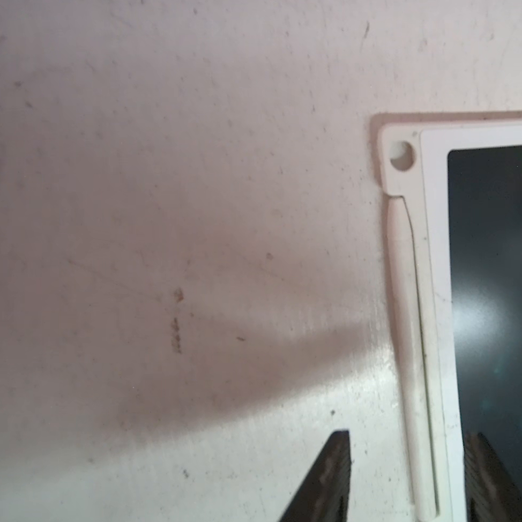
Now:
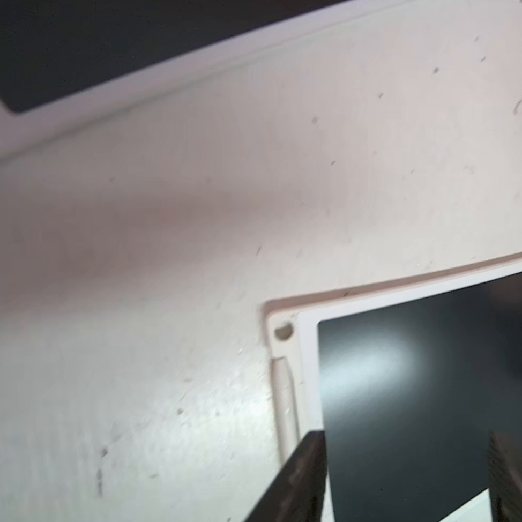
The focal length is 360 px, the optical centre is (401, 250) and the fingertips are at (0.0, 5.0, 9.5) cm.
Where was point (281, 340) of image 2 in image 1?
[398, 170]
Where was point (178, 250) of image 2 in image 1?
[260, 12]
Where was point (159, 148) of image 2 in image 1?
out of view
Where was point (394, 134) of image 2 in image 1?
out of view
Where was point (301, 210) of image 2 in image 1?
out of view
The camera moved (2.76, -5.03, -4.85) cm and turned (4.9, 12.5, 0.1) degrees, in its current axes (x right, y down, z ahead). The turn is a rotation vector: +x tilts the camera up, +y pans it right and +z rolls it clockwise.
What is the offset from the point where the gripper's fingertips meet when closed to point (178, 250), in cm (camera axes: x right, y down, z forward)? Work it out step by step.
Match in image 1: (260, 12)
Lens distortion: small
Corrected for the turn = (260, 12) rotated by (-4.9, -12.5, -0.1) degrees = (170, 30)
Shift in y = 30 − 250 = -220 px
Pixels from centre = 30 − 250 = -220 px
Depth = (focal length × move down − pixels from centre × move ahead) / shift = (360 × (-5.03) − (-220) × (-4.85)) / (-220) = (-1810.8 − 1067) / (-220) = -2877.8 / (-220) = 13.1 cm
Right of the camera = (x − centre x) × depth / focal length = (178 − 401) × 13.1 / 360 = -8.1 cm
Down from the camera = (y − centre y) × depth / focal length = (250 − 250) × 13.1 / 360 = 0.0 cm
Offset = (right, down, depth) − fingertips = (-8.1, 0.0, 13.1) − (0.0, 5.0, 9.5) = (-8.1, -5.0, 3.6) cm
Between the fingers? no
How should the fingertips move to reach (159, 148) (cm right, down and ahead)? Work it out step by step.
Match in image 1: out of view, so can't triangulate
Estimated depth ≈ 13.0 cm
Right of the camera ≈ -8.7 cm
Down from the camera ≈ -3.5 cm
Offset = (right, down, depth) − fingertips = (-8.7, -3.5, 13.0) − (0.0, 5.0, 9.5) = (-8.7, -8.5, 3.5) cm
Between the fingers? no
